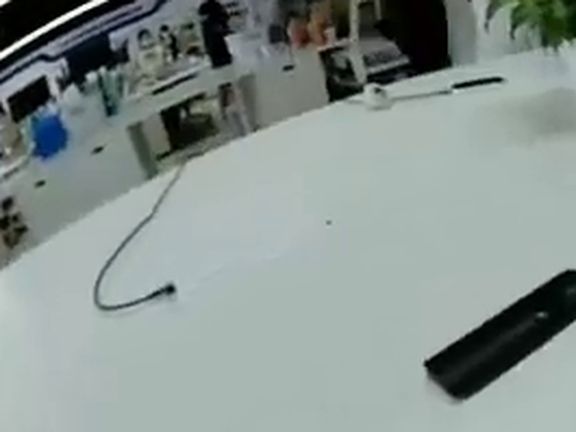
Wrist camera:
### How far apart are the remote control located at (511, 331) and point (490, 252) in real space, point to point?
Straight line: 0.12 m.

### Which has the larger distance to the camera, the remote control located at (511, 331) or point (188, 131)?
Point (188, 131), by depth.

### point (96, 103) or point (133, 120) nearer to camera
It's point (133, 120).

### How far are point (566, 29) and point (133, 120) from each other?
Estimated: 2.40 m.

